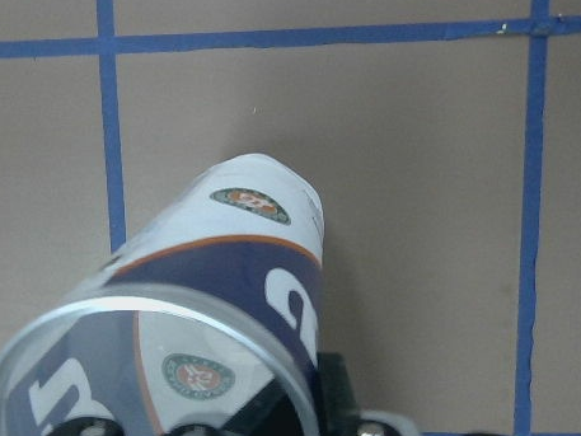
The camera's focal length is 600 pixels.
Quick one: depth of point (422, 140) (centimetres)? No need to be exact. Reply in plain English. Around 34 centimeters.
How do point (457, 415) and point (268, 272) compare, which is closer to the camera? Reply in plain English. Point (268, 272), by the look of it.
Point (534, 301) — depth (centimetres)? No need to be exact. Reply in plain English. 35 centimeters.
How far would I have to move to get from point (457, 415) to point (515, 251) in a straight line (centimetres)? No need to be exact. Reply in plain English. roughly 10 centimeters
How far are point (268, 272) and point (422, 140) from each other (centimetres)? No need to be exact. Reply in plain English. I get 20 centimeters.
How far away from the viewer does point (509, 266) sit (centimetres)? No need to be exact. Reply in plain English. Point (509, 266) sits about 35 centimeters away.
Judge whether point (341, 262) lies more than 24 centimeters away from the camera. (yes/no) Yes
